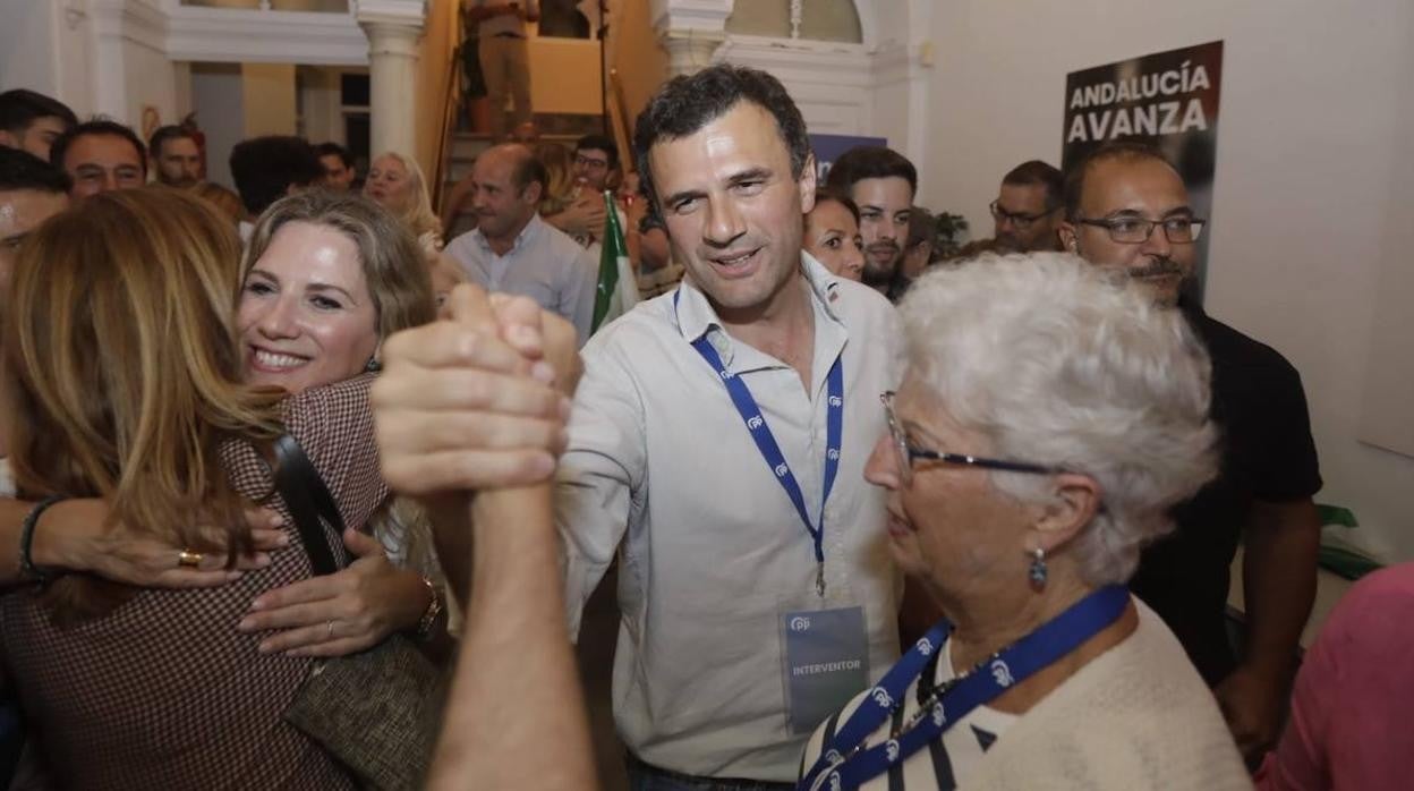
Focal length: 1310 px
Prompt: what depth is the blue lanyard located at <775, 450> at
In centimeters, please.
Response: 129.3 cm, roughly.

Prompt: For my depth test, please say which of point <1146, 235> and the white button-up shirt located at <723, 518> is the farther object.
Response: I'd go with point <1146, 235>.

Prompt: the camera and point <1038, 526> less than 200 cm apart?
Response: Yes

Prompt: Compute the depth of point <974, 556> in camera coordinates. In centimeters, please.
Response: It's 105.7 cm away.

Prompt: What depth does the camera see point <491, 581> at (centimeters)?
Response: I'd say 74.8 cm.

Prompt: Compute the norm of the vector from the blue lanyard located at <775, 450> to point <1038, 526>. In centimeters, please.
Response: Close to 32.5 cm.

